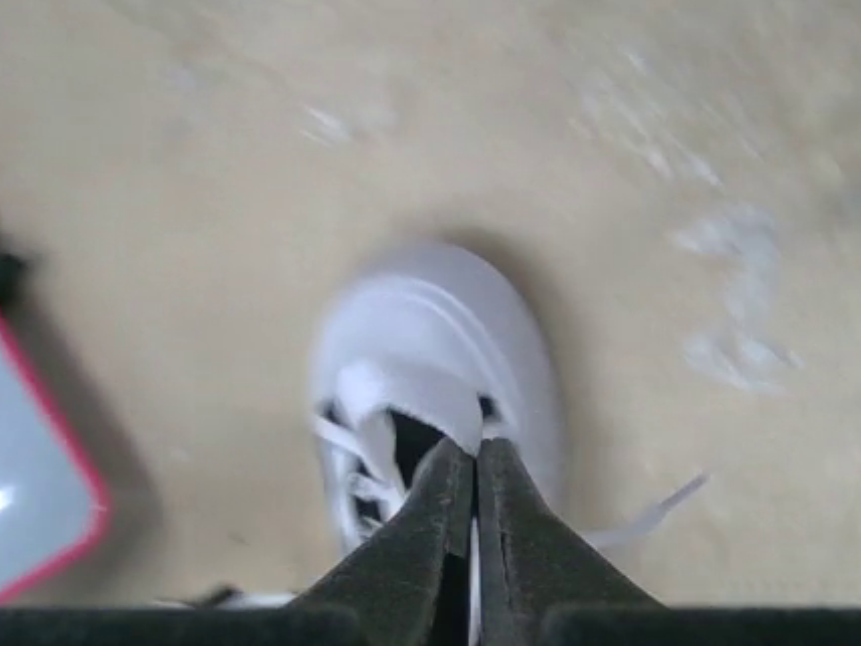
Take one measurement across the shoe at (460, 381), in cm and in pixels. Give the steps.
Actual size ≈ 8.8 cm
Endpoints: (314, 413), (550, 362)
Size in the image = √((550 − 314)² + (413 − 362)²) = 241 px
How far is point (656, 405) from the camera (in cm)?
30.1
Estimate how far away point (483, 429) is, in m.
0.286
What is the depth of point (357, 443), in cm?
30.9
